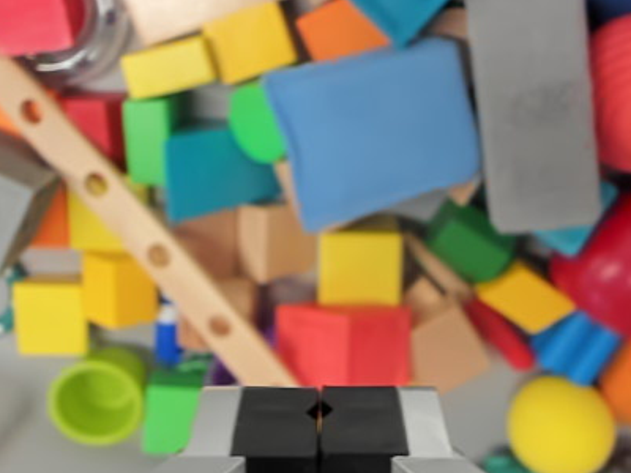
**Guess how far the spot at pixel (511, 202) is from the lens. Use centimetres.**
38.4

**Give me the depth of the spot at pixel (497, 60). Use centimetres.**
37.2

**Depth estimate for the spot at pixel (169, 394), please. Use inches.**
18.3

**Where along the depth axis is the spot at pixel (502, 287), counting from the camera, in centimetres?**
44.2

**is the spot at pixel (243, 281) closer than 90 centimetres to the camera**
Yes.

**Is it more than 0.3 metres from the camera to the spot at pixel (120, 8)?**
Yes.

